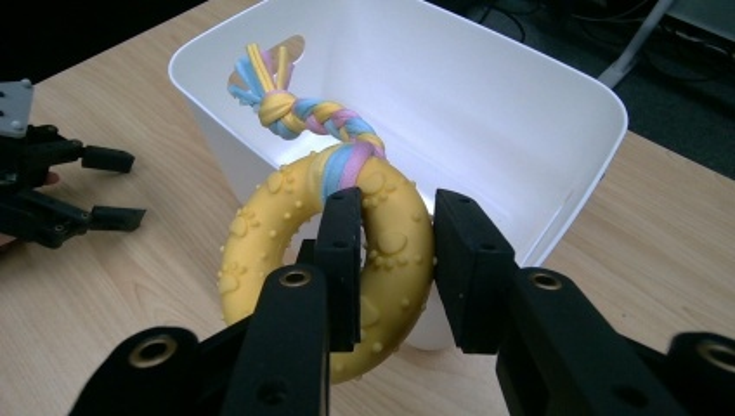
Input: Is a white bin in the frame? Format: JSON
Output: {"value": true}
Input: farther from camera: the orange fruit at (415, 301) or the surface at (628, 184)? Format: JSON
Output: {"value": null}
